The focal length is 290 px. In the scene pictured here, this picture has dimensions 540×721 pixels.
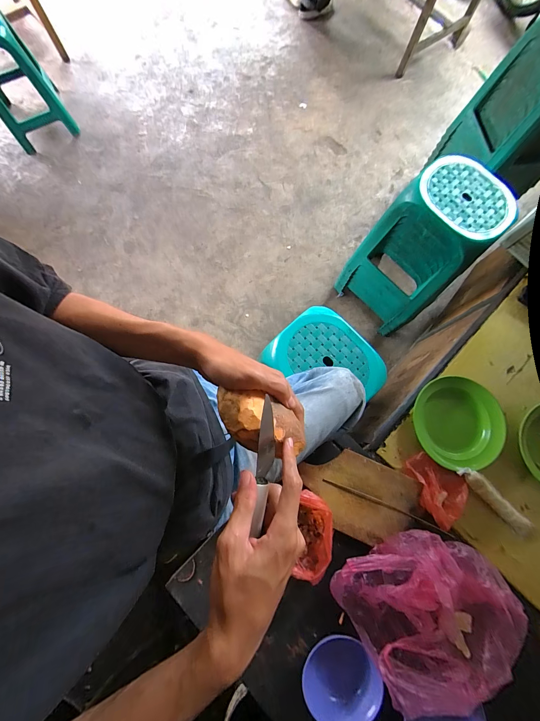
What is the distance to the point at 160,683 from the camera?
9.82 inches

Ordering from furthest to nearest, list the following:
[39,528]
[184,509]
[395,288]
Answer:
[395,288] → [184,509] → [39,528]

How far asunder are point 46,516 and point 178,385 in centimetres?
23.8

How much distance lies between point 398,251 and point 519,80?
0.80m

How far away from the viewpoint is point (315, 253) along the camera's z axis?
1.63 meters

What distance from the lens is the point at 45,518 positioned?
0.708 ft

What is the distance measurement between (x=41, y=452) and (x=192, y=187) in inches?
72.63

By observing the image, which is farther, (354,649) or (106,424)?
(354,649)

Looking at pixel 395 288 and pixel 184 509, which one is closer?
pixel 184 509

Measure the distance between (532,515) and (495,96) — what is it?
5.089 ft

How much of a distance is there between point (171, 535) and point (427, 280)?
1103mm

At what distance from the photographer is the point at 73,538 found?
0.24 metres

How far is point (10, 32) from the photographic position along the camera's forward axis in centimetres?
145.6

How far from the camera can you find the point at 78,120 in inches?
73.05

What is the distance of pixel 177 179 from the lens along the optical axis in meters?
1.73

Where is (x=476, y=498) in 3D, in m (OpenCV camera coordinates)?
(0.492, 0.329, 0.699)

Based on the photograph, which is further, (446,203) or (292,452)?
(446,203)

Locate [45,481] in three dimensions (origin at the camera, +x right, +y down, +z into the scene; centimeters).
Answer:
(-16.9, 9.1, 22.0)

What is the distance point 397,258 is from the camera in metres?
1.13

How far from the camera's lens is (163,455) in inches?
13.57

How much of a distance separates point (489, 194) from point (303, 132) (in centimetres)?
139.8

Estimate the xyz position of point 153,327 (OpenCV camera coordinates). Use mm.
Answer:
(-138, -39, 349)

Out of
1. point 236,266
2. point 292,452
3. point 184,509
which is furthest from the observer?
point 236,266
